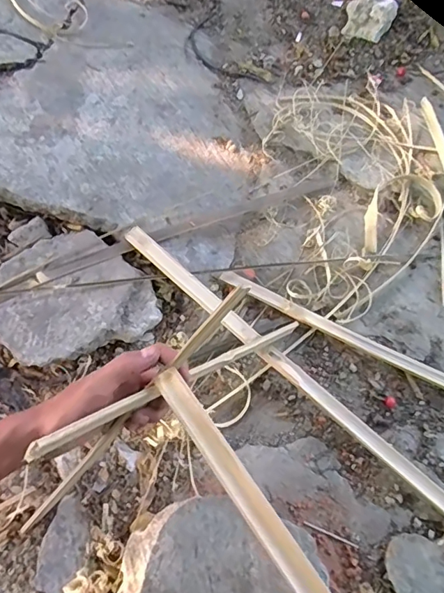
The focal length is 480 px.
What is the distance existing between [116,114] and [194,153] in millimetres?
149

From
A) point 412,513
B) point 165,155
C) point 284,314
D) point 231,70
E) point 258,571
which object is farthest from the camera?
point 231,70

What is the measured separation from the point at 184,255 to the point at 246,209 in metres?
0.13

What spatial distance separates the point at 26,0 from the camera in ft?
2.87

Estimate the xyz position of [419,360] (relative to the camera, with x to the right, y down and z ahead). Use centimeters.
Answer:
(28.6, 9.2, 69.1)

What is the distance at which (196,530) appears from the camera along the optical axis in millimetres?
534

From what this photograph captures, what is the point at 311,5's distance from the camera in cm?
100.7

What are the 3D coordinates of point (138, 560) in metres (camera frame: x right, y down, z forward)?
(-0.092, 0.291, 0.532)

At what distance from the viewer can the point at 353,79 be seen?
2.994 ft

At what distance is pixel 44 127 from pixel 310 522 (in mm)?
699

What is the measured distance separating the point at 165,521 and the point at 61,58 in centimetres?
77.3

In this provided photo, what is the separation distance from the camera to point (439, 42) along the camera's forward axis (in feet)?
3.13

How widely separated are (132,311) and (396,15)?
798mm

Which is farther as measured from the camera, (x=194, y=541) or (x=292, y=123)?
(x=292, y=123)

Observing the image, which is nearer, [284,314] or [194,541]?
[194,541]

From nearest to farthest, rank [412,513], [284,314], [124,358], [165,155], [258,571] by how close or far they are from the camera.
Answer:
1. [124,358]
2. [258,571]
3. [412,513]
4. [284,314]
5. [165,155]

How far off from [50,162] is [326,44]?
58.5cm

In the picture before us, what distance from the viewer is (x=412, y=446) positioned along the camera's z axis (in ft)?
2.08

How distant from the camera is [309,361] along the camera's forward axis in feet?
2.23

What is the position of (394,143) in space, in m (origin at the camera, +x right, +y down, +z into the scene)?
(0.303, -0.270, 0.843)

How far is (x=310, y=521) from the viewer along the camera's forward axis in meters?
0.59

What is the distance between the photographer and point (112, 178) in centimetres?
76.1
